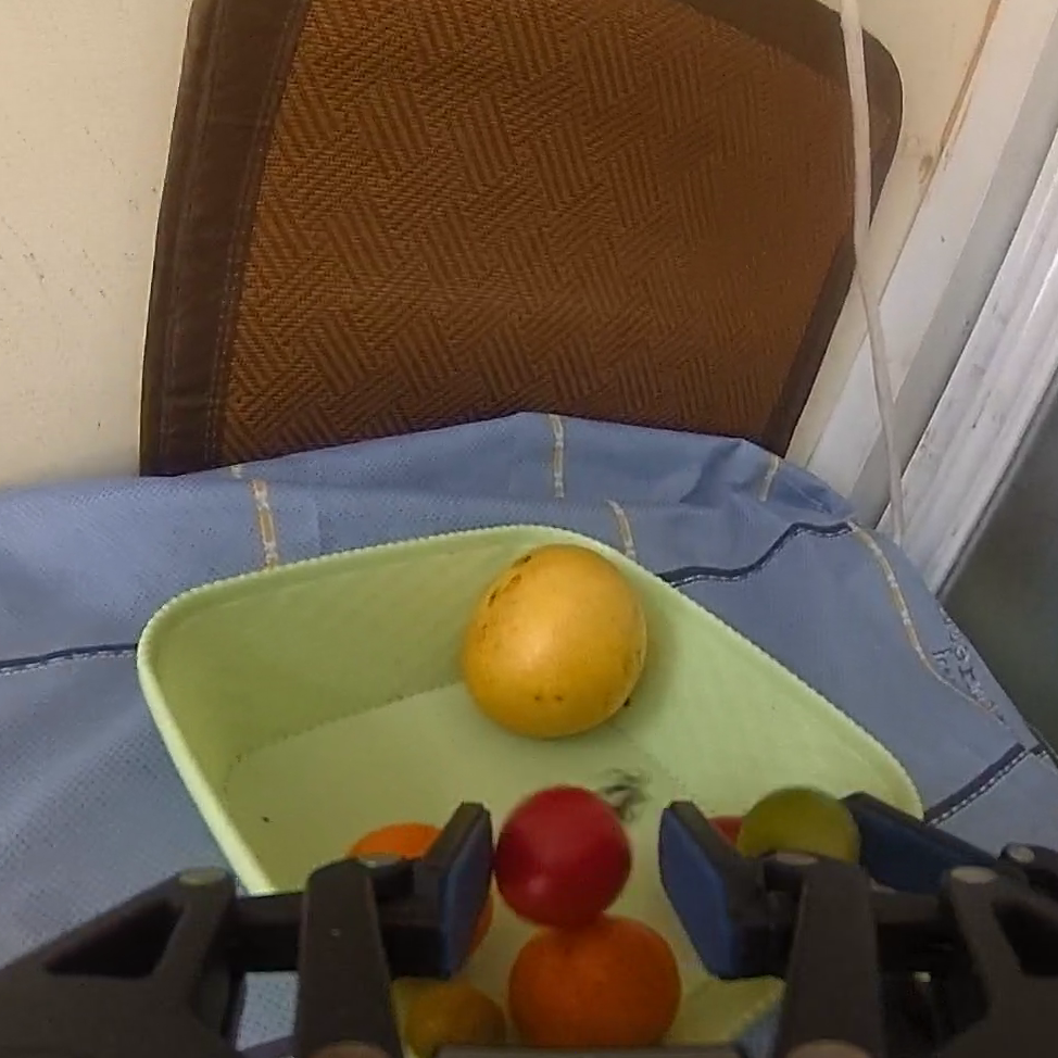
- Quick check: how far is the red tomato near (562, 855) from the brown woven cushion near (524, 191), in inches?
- Best guess: 11.1 in.
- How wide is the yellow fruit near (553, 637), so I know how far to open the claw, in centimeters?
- roughly 6.0 cm
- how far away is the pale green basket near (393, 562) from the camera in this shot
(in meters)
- Its depth is about 0.247 m.
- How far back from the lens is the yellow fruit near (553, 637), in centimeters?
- It's roughly 23.4 cm from the lens.
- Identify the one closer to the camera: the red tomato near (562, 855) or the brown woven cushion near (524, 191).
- The red tomato is closer.
